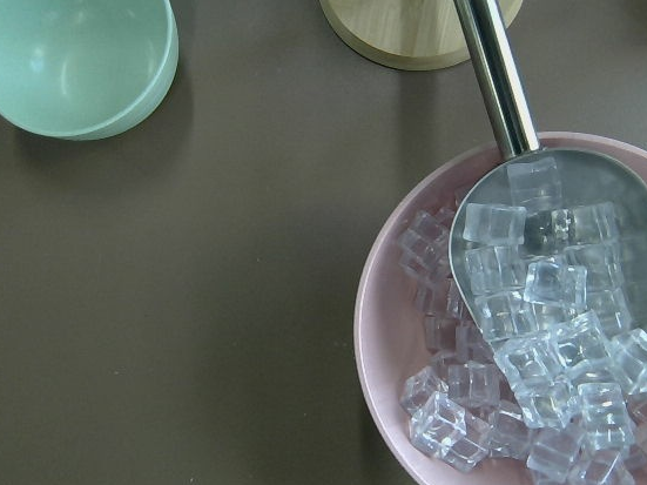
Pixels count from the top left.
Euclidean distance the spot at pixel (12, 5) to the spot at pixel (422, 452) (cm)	38.8
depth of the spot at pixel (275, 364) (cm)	37.2
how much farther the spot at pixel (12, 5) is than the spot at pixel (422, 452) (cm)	8.3
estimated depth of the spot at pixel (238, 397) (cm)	37.2
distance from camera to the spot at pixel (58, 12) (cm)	39.1
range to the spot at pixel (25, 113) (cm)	36.4
